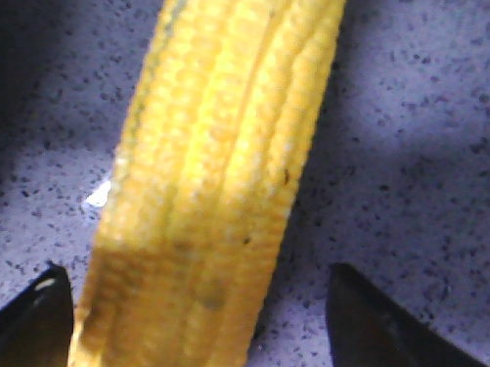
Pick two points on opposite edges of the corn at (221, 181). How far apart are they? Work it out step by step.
Real size ≈ 4.4 cm
Edges: (116, 153), (293, 201)
Size in the image = sqrt((293 - 116)^2 + (201 - 153)^2) = 183 px
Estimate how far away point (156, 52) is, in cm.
10.8
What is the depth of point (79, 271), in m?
0.165
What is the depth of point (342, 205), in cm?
14.3
